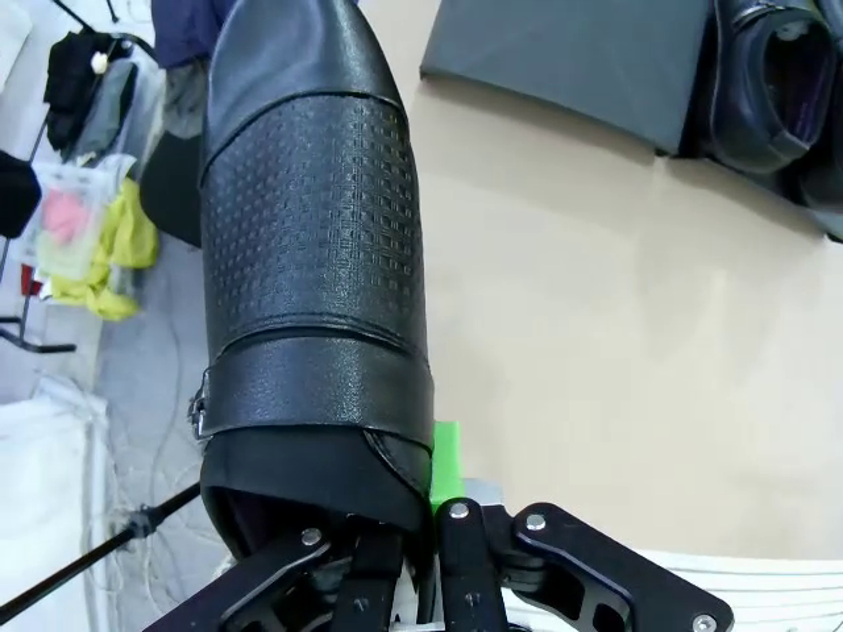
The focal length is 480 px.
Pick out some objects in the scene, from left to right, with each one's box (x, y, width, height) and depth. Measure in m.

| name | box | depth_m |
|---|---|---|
| black metal rod | [0, 317, 76, 37] | 1.247 |
| clear plastic bag | [28, 165, 87, 115] | 1.150 |
| yellow cloth | [51, 179, 107, 141] | 1.193 |
| dark blue cloth | [151, 0, 86, 68] | 0.711 |
| bright green object | [429, 421, 36, 91] | 0.125 |

